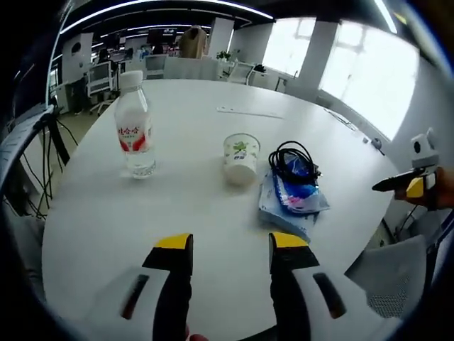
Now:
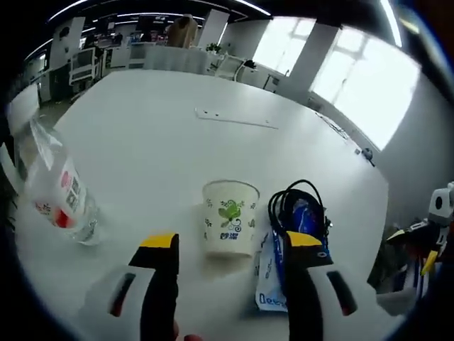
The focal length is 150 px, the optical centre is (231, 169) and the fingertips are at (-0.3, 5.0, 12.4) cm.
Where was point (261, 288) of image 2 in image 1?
[263, 202]
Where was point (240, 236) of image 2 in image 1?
[246, 158]
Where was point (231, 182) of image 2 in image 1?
[241, 134]
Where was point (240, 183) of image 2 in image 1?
[247, 135]
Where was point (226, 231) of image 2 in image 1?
[238, 155]
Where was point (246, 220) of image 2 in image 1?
[250, 151]
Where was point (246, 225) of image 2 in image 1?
[250, 154]
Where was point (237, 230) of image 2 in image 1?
[244, 155]
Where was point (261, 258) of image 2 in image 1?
[263, 187]
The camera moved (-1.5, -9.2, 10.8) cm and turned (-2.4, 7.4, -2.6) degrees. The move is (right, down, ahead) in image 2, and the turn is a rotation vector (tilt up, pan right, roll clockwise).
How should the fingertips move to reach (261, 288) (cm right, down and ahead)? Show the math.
Same point in image 1: (263, 202)
Lens distortion: too large to triangulate
Depth ≈ 13.0 cm
Right of the camera ≈ 3.4 cm
Down from the camera ≈ 13.7 cm
Offset = (right, down, depth) - fingertips = (3.4, 13.7, 13.0) - (-0.3, 5.0, 12.4) = (3.7, 8.7, 0.6) cm
Is that point where the fingertips would close? no
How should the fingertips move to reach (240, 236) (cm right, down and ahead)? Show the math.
Same point in image 1: (246, 158)
Lens distortion: small
With the camera's turn undone = (246, 158) rotated by (2.4, -7.4, 2.6) degrees = (227, 152)
Disparity in y = 152 - 236 = -84 px
Pixels from centre = 152 - 169 = -17 px
Depth = (focal length · move down - pixels from centre · move ahead) / disparity = (150 · (-9.2) - (-17) · 10.8) / (-84) = (-1380 - (-183.6)) / (-84) = -1196.4 / (-84) = 14.2 cm
Right of the camera ≈ 0.9 cm
Down from the camera ≈ 7.0 cm
Offset = (right, down, depth) - fingertips = (0.9, 7.0, 14.2) - (-0.3, 5.0, 12.4) = (1.2, 2.0, 1.8) cm
Is that point where the fingertips would close? no
